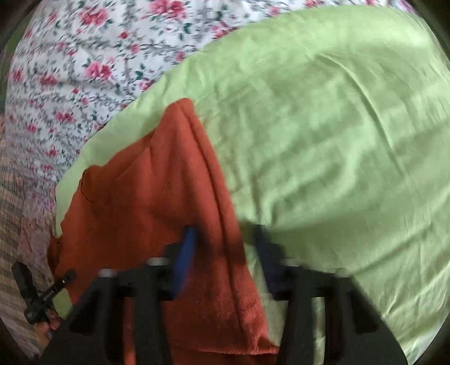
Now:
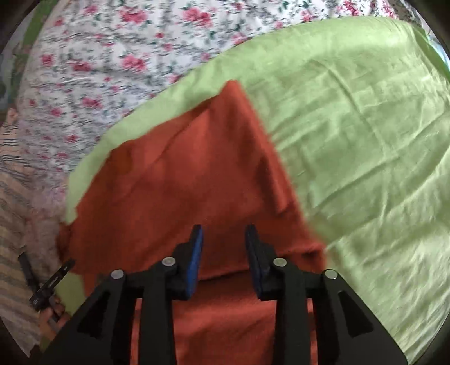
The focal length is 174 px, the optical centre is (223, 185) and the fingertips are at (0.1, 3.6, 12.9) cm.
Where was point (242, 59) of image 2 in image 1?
[223, 57]
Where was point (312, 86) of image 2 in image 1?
[320, 97]
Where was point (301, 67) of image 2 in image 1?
[305, 66]
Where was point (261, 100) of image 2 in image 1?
[242, 120]
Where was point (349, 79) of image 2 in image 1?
[373, 88]
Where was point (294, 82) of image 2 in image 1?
[294, 90]
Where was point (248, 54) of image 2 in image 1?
[231, 50]
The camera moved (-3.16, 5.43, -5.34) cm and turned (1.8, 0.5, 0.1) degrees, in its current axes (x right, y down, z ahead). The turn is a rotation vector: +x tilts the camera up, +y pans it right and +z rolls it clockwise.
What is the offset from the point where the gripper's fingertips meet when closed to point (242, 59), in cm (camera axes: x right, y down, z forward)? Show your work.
Same point in image 1: (223, 57)
Lens distortion: too large to triangulate
Depth ≈ 21.6 cm
Right of the camera ≈ 2.9 cm
Down from the camera ≈ -19.6 cm
From the fingertips = (right, down, depth) − fingertips = (2.9, -19.6, 21.6) − (0.1, 3.6, 12.9) = (2.8, -23.2, 8.7) cm
If I closed now, would that point be between the fingertips? no
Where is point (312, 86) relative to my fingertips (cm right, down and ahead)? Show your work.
Same point in image 1: (320, 97)
Lens distortion: too large to triangulate
Depth ≈ 16.5 cm
Right of the camera ≈ 10.7 cm
Down from the camera ≈ -12.1 cm
From the fingertips = (right, down, depth) − fingertips = (10.7, -12.1, 16.5) − (0.1, 3.6, 12.9) = (10.6, -15.7, 3.6) cm
If I closed now, would that point be between the fingertips? no
